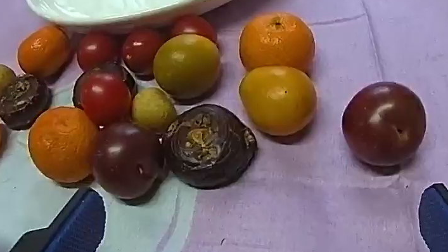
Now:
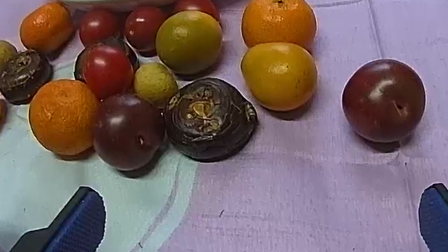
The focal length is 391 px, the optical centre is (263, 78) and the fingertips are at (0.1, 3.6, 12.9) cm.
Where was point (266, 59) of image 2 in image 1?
[264, 84]
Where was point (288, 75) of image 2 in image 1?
[286, 100]
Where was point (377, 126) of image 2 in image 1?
[377, 150]
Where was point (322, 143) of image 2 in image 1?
[323, 167]
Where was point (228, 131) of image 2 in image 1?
[227, 158]
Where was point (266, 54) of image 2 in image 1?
[264, 78]
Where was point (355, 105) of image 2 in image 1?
[355, 129]
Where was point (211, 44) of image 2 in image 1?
[209, 68]
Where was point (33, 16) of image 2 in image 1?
[31, 40]
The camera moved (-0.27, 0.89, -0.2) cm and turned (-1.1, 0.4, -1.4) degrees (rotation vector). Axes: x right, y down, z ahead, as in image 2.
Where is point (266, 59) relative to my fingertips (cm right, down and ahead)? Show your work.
Same point in image 1: (264, 84)
Lens distortion: small
With the camera's turn undone = (264, 84) rotated by (1.1, -0.4, 1.4) degrees = (261, 76)
Parallax in y = 76 - 59 = 17 px
Pixels from centre = 76 - 78 = -2 px
Depth = (focal length * move down - pixels from centre * move ahead) / parallax = (391 * 0.89 - (-2) * (-0.2)) / 17 = (347.99 - 0.4) / 17 = 347.59 / 17 = 20.4 cm
Right of the camera = (x - centre x) * depth / focal length = (266 - 263) * 20.4 / 391 = 0.2 cm
Down from the camera = (y - centre y) * depth / focal length = (59 - 78) * 20.4 / 391 = -1.0 cm
From the fingertips = (right, down, depth) - fingertips = (0.2, -1.0, 20.4) - (0.1, 3.6, 12.9) = (0.1, -4.6, 7.5) cm
Between the fingers? no
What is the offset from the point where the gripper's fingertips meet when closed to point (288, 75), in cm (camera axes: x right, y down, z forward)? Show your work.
Same point in image 1: (286, 100)
Lens distortion: small
With the camera's turn undone = (286, 100) rotated by (1.1, -0.4, 1.4) degrees = (283, 93)
Parallax in y = 93 - 75 = 18 px
Pixels from centre = 93 - 78 = 15 px
Depth = (focal length * move down - pixels from centre * move ahead) / parallax = (391 * 0.89 - 15 * (-0.2)) / 18 = (347.99 - (-3)) / 18 = 350.99 / 18 = 19.5 cm
Right of the camera = (x - centre x) * depth / focal length = (288 - 263) * 19.5 / 391 = 1.2 cm
Down from the camera = (y - centre y) * depth / focal length = (75 - 78) * 19.5 / 391 = -0.1 cm
From the fingertips = (right, down, depth) - fingertips = (1.2, -0.1, 19.5) - (0.1, 3.6, 12.9) = (1.1, -3.7, 6.6) cm
Between the fingers? no
